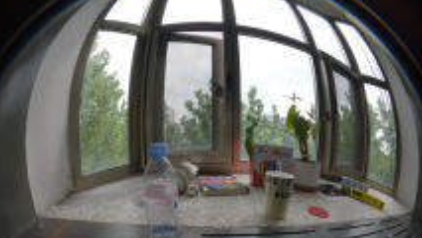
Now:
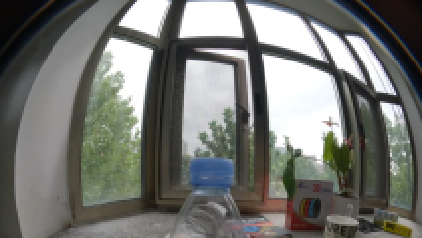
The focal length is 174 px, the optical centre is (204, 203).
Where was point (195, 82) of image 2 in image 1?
[174, 63]
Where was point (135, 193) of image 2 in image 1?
[124, 161]
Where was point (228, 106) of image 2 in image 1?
[206, 81]
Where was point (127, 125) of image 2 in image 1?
[116, 104]
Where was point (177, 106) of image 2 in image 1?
[158, 84]
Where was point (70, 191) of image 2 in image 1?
[71, 164]
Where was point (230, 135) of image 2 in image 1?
[205, 108]
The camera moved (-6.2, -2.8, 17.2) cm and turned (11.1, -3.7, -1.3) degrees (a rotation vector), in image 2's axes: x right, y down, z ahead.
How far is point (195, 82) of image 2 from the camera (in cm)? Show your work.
Same point in image 1: (174, 63)
Lens distortion: too large to triangulate
Estimated depth ≈ 85.1 cm
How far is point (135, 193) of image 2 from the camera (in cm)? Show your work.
Same point in image 1: (124, 161)
Lens distortion: too large to triangulate
Estimated depth ≈ 93.2 cm
